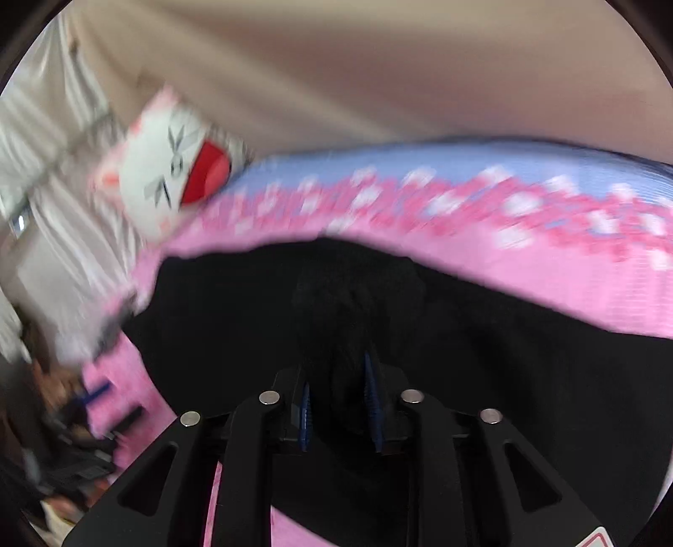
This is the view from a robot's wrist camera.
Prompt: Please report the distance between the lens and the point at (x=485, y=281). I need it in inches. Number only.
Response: 7.3

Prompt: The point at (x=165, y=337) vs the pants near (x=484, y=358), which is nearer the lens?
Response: pants near (x=484, y=358)

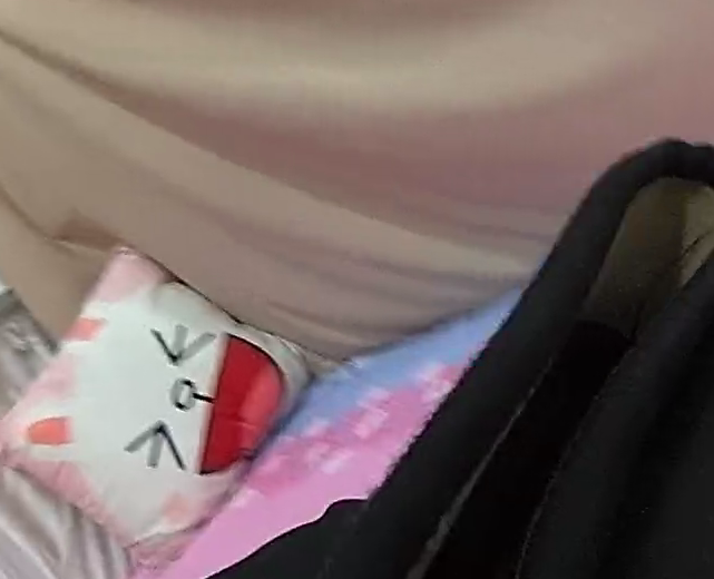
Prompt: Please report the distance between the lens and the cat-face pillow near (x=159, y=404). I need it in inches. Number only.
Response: 34.3

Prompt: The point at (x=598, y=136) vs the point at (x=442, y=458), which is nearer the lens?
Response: point at (x=442, y=458)

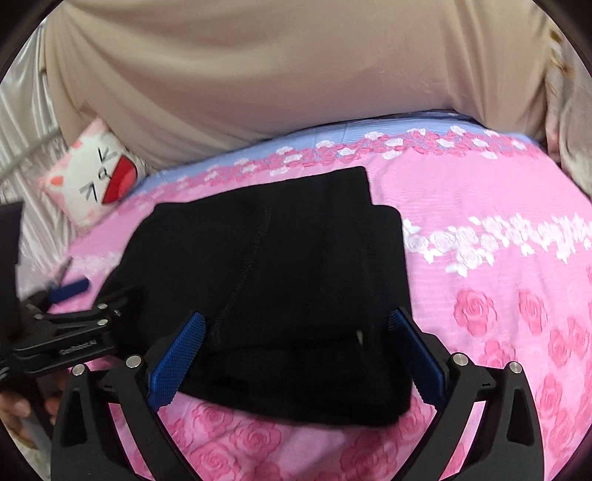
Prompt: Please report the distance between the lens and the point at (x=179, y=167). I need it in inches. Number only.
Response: 25.4

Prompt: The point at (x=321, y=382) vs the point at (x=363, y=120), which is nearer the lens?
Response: point at (x=321, y=382)

